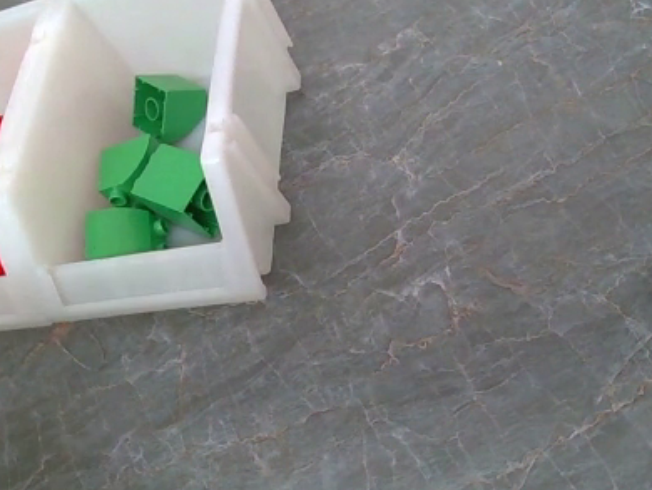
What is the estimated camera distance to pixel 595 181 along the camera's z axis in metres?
0.29

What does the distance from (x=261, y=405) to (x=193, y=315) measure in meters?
0.07

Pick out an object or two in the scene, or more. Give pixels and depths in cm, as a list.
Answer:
- tray (248, 139): 29.8 cm

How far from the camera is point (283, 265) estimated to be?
332mm

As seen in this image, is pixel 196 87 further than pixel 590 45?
Yes

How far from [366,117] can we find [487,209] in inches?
3.62

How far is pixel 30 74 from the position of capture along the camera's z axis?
347 millimetres

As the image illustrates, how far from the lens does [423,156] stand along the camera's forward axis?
334 mm

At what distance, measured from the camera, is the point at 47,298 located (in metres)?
0.32

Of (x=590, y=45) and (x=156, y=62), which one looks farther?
(x=156, y=62)

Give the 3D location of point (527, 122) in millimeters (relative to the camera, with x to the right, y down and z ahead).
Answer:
(99, -59, 321)

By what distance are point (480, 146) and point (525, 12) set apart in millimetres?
88

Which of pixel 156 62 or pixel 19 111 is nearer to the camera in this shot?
pixel 19 111

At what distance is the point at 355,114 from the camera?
364 millimetres

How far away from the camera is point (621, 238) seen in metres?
0.28

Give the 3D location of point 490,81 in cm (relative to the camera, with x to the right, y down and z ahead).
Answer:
(8.6, -8.5, 34.1)

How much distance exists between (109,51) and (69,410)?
204 mm

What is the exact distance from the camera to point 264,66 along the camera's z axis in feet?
1.14
